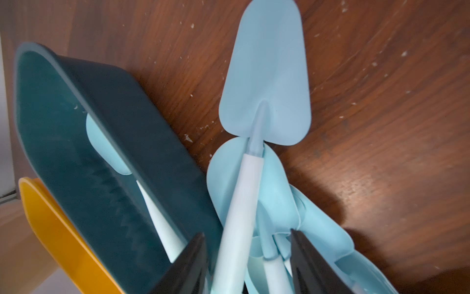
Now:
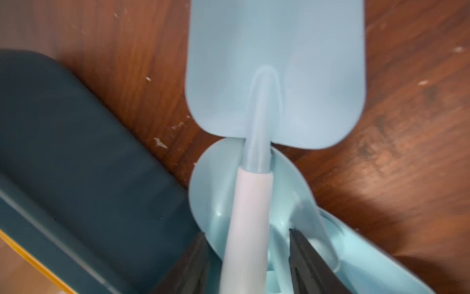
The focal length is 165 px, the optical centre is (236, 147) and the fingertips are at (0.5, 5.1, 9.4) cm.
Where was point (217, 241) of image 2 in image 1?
[222, 209]
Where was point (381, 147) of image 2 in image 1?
[324, 150]
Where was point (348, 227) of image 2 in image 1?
[309, 202]
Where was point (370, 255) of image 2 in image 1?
[322, 223]
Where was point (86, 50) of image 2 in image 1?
[153, 72]
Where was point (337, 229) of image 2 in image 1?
[302, 204]
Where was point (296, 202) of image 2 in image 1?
[277, 182]
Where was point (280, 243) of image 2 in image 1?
[265, 214]
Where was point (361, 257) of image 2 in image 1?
[316, 225]
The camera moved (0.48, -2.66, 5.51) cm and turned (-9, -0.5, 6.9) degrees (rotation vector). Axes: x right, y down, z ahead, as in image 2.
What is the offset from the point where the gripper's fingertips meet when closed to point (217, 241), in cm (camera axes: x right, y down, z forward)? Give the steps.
In image 1: (222, 209)
Lens distortion: small
Without the rotation = (222, 209) rotated by (9, 0.5, -6.9) degrees = (230, 182)
Shift in y = 182 - 241 = -59 px
Pixels from centre = 182 - 147 = 35 px
Depth = (focal length × move down - pixels from centre × move ahead) / shift = (165 × (-2.66) - 35 × 5.51) / (-59) = (-438.9 - 192.85) / (-59) = -631.75 / (-59) = 10.7 cm
Right of the camera ≈ -1.2 cm
Down from the camera ≈ 5.7 cm
Offset = (right, down, depth) - fingertips = (-1.2, 5.7, 10.7) - (0.5, 5.1, 9.4) = (-1.7, 0.6, 1.3) cm
Would closing now pinch that exact spot? maybe
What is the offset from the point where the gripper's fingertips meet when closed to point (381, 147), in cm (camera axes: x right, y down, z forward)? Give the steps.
In image 1: (324, 150)
Lens distortion: small
Without the rotation = (324, 150) rotated by (9, 0.5, -6.9) degrees = (325, 113)
Shift in x = 325 - 381 = -56 px
Pixels from centre = 325 - 236 = 89 px
Depth = (focal length × move right - pixels from centre × move ahead) / shift = (165 × 0.48 - 89 × 5.51) / (-56) = (79.2 - 490.39) / (-56) = -411.19 / (-56) = 7.3 cm
Right of the camera = (x - centre x) × depth / focal length = (381 - 236) × 7.3 / 165 = 6.4 cm
Down from the camera = (y - centre y) × depth / focal length = (147 - 147) × 7.3 / 165 = 0.0 cm
Offset = (right, down, depth) - fingertips = (6.4, 0.0, 7.3) - (0.5, 5.1, 9.4) = (5.9, -5.1, -2.1) cm
Would closing now pinch that exact spot? no
